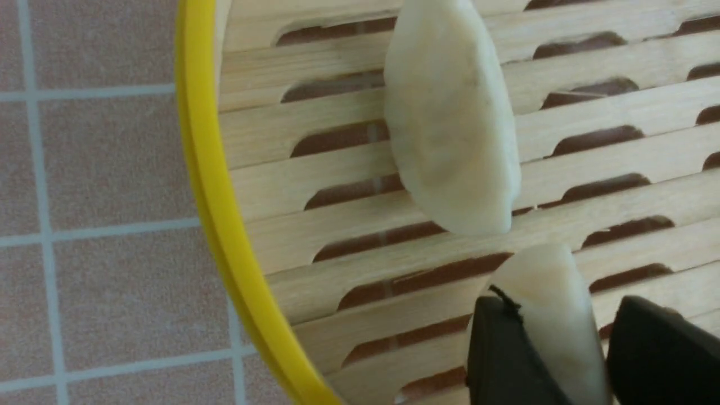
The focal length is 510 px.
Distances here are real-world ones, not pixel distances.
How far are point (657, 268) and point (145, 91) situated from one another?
0.527ft

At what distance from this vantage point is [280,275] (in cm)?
13.2

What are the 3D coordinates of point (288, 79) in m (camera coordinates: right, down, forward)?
(-0.020, -0.035, 0.136)

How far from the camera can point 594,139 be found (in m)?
0.152

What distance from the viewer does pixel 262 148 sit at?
133mm

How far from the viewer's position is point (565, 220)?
0.148 metres

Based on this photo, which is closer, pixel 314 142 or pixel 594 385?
pixel 594 385

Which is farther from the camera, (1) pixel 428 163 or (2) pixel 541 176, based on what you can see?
(2) pixel 541 176

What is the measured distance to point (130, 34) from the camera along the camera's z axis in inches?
5.93

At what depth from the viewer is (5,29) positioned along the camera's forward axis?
144 millimetres

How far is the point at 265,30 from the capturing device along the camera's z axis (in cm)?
13.5

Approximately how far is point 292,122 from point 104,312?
77 mm

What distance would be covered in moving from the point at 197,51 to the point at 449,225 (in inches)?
2.80

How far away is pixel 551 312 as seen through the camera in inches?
4.22

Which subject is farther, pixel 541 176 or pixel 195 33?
pixel 541 176

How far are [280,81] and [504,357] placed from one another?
0.290 feet

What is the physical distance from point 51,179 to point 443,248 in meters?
0.112

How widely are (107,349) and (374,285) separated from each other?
0.079 meters

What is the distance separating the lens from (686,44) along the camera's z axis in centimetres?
16.0

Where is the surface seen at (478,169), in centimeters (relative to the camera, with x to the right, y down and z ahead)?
(2.7, -0.9, 12.0)

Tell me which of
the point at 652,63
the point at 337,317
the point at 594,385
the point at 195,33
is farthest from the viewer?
the point at 652,63

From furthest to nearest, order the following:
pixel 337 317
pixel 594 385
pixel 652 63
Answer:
pixel 652 63, pixel 337 317, pixel 594 385

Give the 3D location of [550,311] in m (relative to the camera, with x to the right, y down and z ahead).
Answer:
(0.039, 0.022, 0.107)
